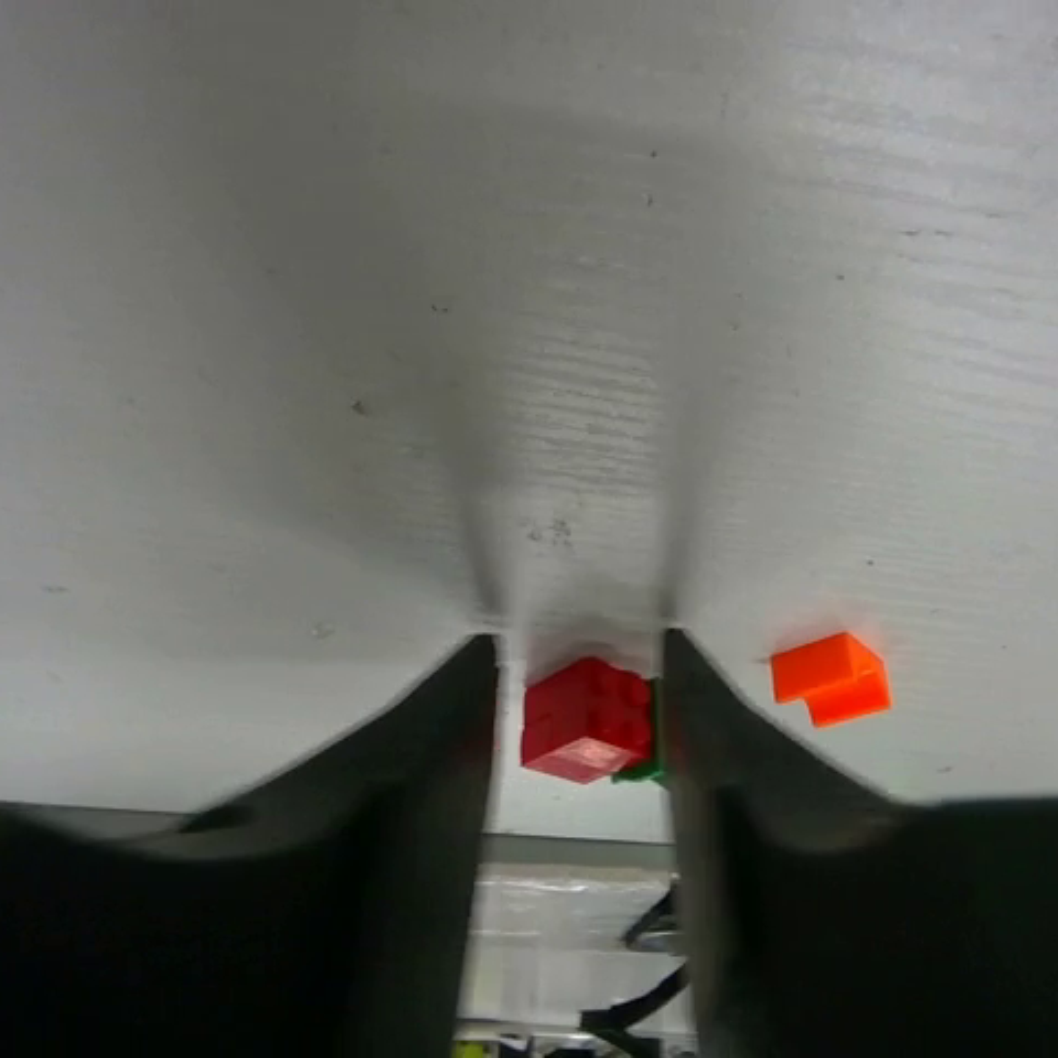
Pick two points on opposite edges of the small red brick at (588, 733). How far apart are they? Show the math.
Actual size ≈ 2.3 cm
Endpoints: (588, 657), (588, 781)
Size in pixels = 781 - 657 = 124 px
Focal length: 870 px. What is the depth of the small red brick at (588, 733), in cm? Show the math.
Depth = focal length × actual size / size in pixels = 870 × 2.3 / 124 = 16.1 cm
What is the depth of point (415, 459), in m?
0.116
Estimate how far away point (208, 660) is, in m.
0.165
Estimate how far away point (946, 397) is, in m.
0.106
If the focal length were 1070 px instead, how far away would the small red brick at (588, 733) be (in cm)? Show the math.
Depth = focal length × actual size / size in pixels = 1070 × 2.3 / 124 = 19.8 cm
